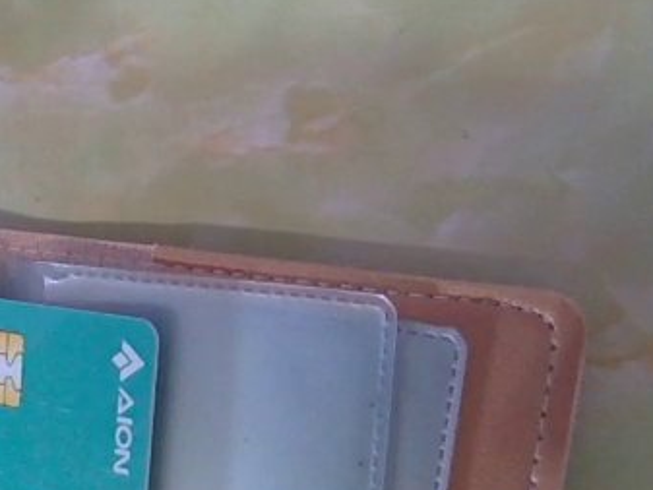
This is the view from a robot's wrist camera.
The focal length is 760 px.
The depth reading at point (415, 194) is 0.105 meters.
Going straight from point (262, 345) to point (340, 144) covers 0.030 meters.
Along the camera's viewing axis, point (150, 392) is 0.109 meters out.
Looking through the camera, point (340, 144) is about 0.108 meters away.
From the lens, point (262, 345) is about 0.107 meters away.
